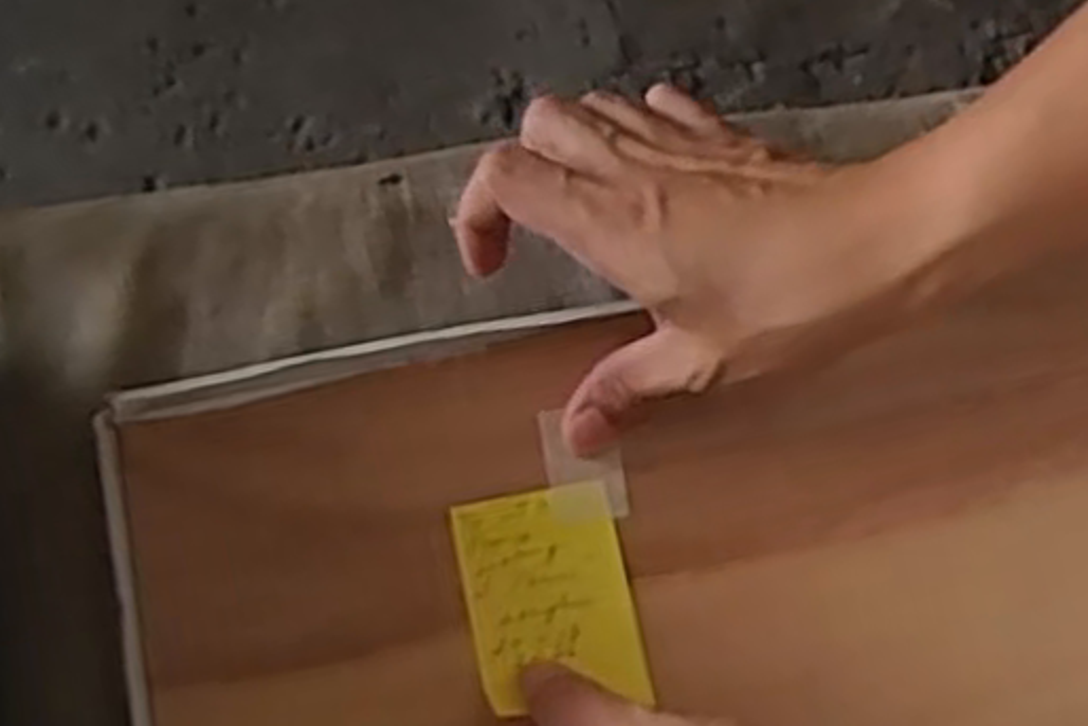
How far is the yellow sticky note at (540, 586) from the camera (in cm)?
47.2
